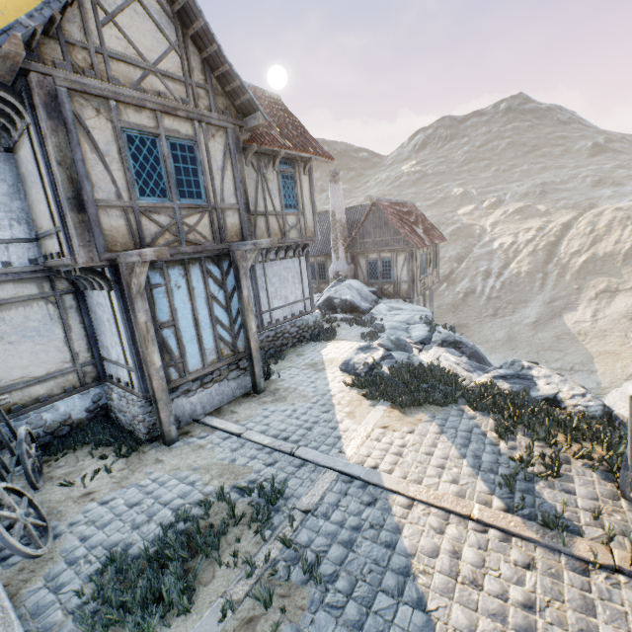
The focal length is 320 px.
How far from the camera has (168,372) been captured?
7.19 m

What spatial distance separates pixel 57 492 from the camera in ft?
18.9

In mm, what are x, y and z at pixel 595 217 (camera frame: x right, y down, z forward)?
(38428, -13487, 43375)

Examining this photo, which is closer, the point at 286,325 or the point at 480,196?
the point at 286,325

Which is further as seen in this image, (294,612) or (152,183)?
(152,183)

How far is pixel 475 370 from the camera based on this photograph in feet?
28.1

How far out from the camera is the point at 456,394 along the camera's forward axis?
24.6 ft

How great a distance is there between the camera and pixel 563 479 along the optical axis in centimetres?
488

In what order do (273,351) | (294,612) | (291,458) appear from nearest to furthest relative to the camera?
(294,612) → (291,458) → (273,351)

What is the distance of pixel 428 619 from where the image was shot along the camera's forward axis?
130 inches

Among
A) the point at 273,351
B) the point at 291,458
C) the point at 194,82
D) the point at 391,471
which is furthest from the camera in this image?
the point at 273,351

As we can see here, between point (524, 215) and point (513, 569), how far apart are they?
207ft

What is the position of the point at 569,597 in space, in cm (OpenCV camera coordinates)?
(269, 300, 336)

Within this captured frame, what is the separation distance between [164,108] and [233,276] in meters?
3.88

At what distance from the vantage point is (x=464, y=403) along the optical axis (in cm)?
725

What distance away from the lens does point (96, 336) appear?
7.95 metres

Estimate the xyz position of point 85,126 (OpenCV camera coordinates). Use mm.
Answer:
(-4056, -3326, 5559)

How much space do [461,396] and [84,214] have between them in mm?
8678

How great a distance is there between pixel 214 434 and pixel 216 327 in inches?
103

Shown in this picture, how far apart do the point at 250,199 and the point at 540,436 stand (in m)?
9.50

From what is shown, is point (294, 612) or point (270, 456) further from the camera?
point (270, 456)

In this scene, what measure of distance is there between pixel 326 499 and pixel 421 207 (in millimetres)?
74947

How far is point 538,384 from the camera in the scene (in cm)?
735
